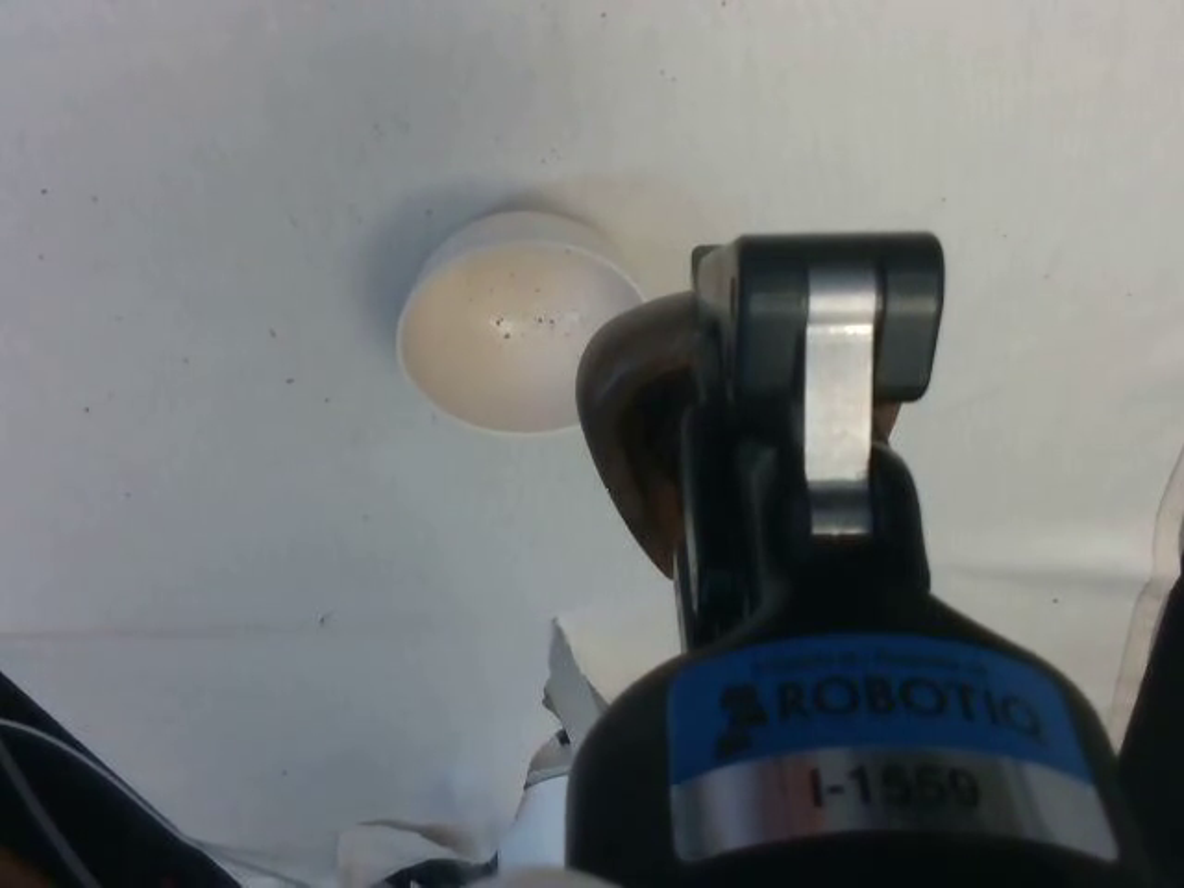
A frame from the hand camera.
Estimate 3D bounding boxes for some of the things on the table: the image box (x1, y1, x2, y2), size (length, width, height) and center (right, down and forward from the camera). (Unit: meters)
1. white bowl: [398, 211, 642, 433]; [0.117, 0.104, 0.057]; [-0.035, -0.065, 0.531] m

